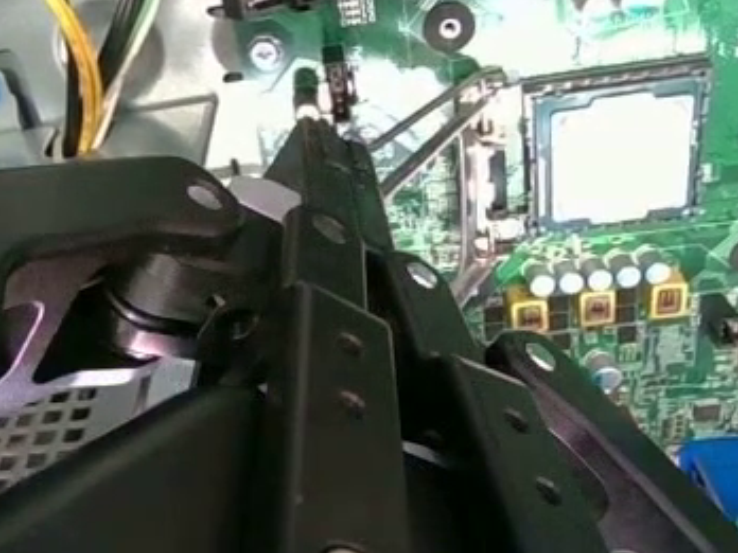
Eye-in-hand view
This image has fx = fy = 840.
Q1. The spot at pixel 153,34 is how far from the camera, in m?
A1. Approximately 0.201 meters.

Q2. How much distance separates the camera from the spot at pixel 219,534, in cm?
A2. Approximately 7.1 centimeters.

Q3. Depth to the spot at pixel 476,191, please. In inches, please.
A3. Approximately 8.6 inches.

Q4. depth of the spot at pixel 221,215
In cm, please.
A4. Approximately 11.2 centimeters.

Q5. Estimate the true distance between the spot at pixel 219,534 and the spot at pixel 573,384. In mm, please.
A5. Approximately 69 millimeters.

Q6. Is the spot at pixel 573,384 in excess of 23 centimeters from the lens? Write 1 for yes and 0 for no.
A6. 0

